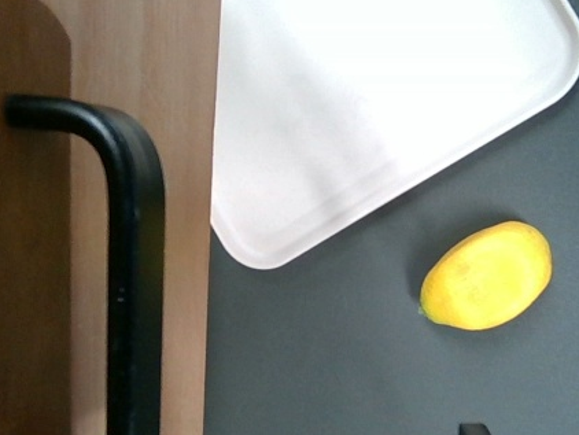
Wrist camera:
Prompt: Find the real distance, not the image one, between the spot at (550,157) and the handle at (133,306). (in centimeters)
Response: approximately 29.8 cm

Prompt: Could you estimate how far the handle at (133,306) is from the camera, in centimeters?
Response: approximately 11.0 cm

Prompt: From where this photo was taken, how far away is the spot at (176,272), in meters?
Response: approximately 0.188 m

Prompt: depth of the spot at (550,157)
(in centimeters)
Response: approximately 32.6 cm

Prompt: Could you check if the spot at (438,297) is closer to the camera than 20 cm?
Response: no

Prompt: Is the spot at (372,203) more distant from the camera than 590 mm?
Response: no

